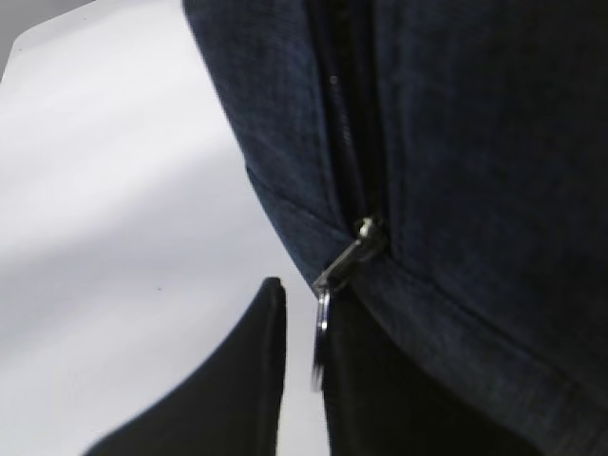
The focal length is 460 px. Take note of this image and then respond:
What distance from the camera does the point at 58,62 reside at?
1.598 feet

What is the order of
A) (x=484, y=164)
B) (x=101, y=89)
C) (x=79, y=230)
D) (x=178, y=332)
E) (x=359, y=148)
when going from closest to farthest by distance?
(x=484, y=164) < (x=359, y=148) < (x=178, y=332) < (x=79, y=230) < (x=101, y=89)

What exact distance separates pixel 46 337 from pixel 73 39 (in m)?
0.410

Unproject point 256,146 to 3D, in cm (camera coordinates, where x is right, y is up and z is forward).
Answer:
(-1.1, 1.4, 9.9)

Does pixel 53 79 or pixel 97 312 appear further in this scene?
pixel 53 79

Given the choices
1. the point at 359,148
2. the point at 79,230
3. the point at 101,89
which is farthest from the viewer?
the point at 101,89

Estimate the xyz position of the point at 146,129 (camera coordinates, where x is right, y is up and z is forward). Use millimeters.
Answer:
(-115, 58, 338)

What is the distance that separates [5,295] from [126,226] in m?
0.073

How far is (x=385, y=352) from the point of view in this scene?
0.083 metres

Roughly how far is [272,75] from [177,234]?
0.617 feet

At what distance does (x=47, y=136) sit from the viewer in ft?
1.232

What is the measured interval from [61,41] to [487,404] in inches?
23.02

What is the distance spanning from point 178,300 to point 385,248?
155 millimetres

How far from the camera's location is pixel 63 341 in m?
0.222

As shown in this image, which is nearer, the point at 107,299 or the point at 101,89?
the point at 107,299

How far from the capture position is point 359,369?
0.257 feet

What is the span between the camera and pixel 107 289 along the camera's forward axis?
0.778 ft

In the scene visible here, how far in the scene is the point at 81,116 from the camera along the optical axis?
0.383m

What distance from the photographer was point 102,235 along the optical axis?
0.881ft

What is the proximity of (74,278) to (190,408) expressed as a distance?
0.212 meters

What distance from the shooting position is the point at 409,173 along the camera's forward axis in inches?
2.50

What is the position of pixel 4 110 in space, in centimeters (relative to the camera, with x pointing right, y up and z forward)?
(-28.0, 9.3, 43.6)

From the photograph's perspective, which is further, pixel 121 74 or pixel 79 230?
pixel 121 74
